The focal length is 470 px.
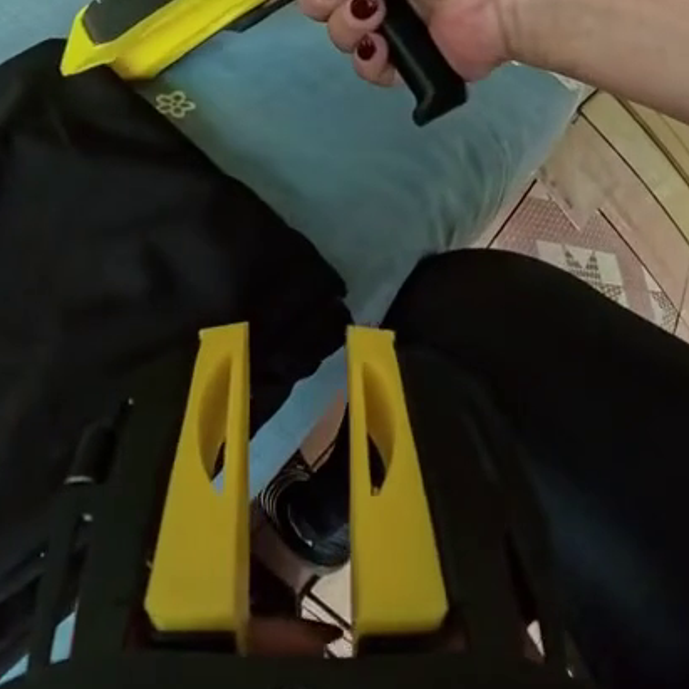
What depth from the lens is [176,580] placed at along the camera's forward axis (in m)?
0.063

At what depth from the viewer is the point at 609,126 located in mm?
1319

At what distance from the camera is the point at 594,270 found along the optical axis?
44.87 inches

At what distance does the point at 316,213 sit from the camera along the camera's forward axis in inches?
9.30

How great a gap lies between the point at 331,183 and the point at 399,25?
0.098m

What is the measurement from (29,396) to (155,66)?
181 millimetres

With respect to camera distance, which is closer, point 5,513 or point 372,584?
point 372,584

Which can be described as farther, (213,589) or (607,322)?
(607,322)

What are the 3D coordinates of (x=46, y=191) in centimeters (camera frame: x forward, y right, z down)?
(17.4, -13.0, -6.8)

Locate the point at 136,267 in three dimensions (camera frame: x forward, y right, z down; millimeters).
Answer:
(179, -85, -32)

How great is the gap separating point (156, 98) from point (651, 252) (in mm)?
1515

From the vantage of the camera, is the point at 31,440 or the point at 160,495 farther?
the point at 31,440

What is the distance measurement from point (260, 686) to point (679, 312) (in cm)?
163.7

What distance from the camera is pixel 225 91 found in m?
0.243

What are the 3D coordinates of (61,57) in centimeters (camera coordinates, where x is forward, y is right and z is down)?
(19.2, -14.6, -15.3)

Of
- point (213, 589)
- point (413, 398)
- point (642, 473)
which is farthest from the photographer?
point (642, 473)

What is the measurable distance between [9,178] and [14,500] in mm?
140

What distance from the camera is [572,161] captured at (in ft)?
4.089

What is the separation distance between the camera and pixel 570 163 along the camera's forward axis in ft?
4.066

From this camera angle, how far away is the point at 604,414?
18.9cm

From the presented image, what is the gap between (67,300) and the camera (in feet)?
0.550

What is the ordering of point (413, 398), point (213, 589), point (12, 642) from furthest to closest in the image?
point (12, 642) > point (413, 398) > point (213, 589)

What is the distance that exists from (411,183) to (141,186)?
151 mm
